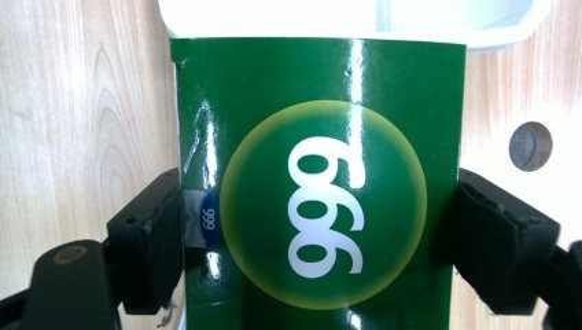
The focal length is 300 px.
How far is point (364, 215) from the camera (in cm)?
8.0
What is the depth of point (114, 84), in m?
0.234
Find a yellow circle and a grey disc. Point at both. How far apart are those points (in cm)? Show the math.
Yellow circle: at (323, 186), depth: about 7.8 cm
Grey disc: at (530, 146), depth: about 29.5 cm
Difference across the image: about 23.2 cm
Depth difference = 29.5 - 7.8 = 21.7 cm
Distance = sqrt(difference across the image^2 + depth difference^2) = sqrt(23.2^2 + 21.7^2) = 31.8 cm
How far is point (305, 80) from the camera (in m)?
0.074
